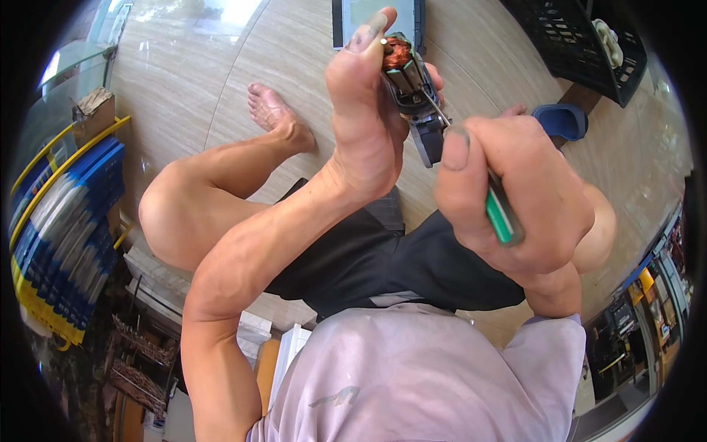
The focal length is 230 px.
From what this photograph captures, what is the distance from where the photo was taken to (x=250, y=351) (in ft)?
4.236

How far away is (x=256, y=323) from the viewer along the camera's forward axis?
1.247m

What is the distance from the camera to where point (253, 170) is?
330 mm

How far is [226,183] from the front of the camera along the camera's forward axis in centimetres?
28.0

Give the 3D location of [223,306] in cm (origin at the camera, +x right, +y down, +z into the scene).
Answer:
(-13.9, 8.5, 20.0)

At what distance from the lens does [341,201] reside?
166 mm

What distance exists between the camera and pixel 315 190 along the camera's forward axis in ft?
0.547

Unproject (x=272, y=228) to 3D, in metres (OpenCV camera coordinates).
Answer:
(-0.069, 0.001, 0.180)

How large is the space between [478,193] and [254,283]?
0.205 m

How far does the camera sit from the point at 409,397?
6.50 inches

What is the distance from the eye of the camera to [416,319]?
11.59 inches

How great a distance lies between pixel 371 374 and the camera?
0.196 meters

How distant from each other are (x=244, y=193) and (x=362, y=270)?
0.234 m

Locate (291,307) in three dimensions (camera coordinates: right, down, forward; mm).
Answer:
(-459, 578, 1516)

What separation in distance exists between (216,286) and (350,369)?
156mm
